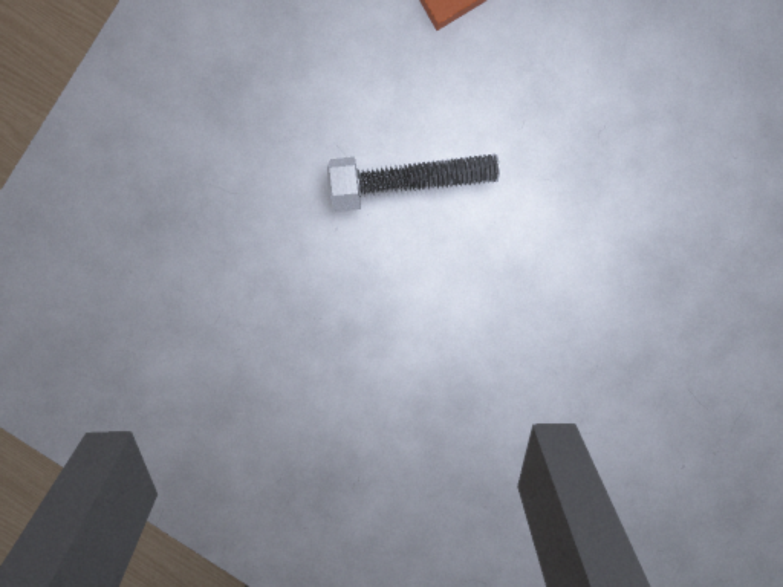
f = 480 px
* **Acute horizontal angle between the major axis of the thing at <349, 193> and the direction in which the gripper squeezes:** 6 deg
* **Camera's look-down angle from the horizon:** 86 deg
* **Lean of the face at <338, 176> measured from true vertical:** 88 deg
